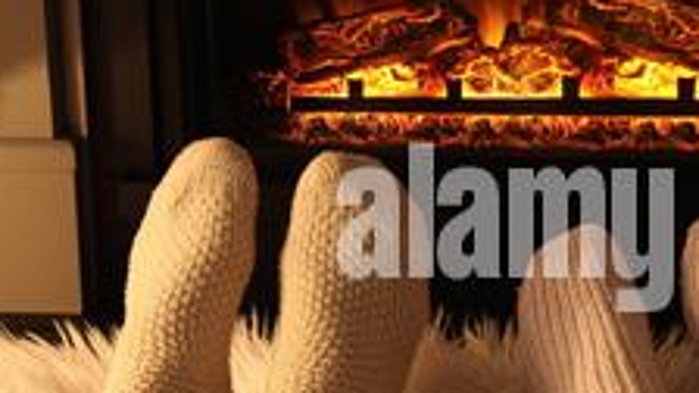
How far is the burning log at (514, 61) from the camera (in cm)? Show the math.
Opposite edges: (447, 72), (580, 72)
Real size ≈ 14.4 cm
Apparent size = 580 - 447 = 133 px
Focal length ≈ 1640 px
Depth = focal length · real size / apparent size = 1640 · 14.4 / 133 = 177.6 cm
